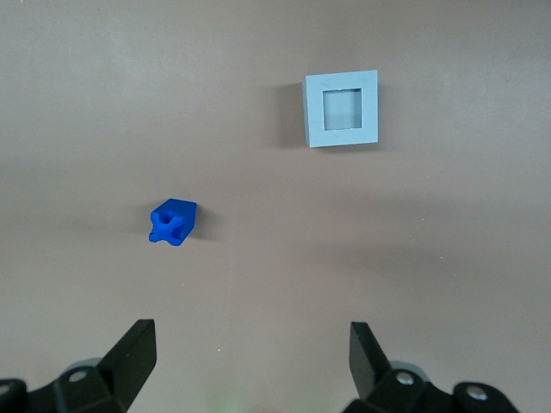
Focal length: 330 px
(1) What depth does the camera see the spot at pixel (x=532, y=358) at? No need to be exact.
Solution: The camera sees the spot at pixel (x=532, y=358) at a depth of 613 millimetres.
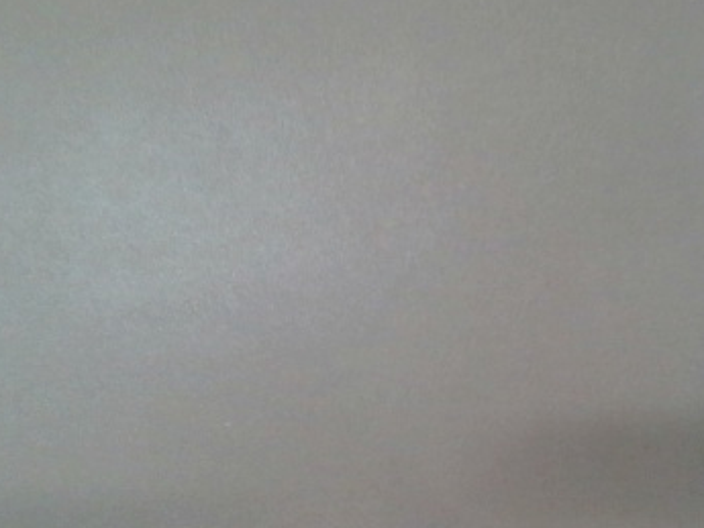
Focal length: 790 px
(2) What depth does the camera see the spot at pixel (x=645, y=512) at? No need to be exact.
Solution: The camera sees the spot at pixel (x=645, y=512) at a depth of 229 millimetres.
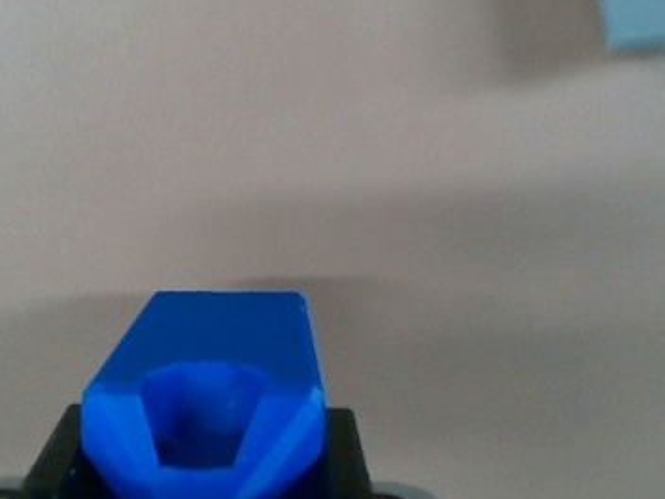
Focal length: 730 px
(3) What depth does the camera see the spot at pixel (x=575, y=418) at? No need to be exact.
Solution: The camera sees the spot at pixel (x=575, y=418) at a depth of 298 millimetres.
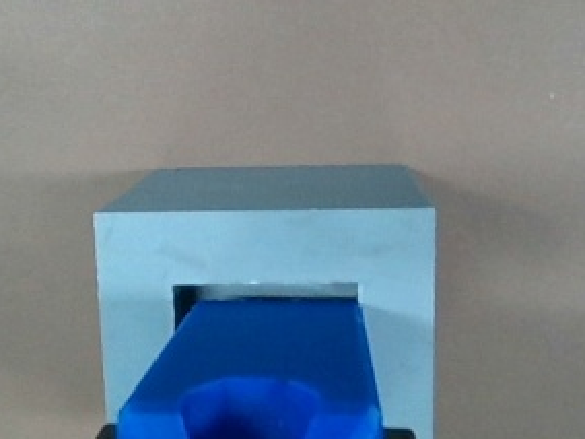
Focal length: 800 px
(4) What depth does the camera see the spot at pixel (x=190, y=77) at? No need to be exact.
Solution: The camera sees the spot at pixel (x=190, y=77) at a depth of 277 millimetres.
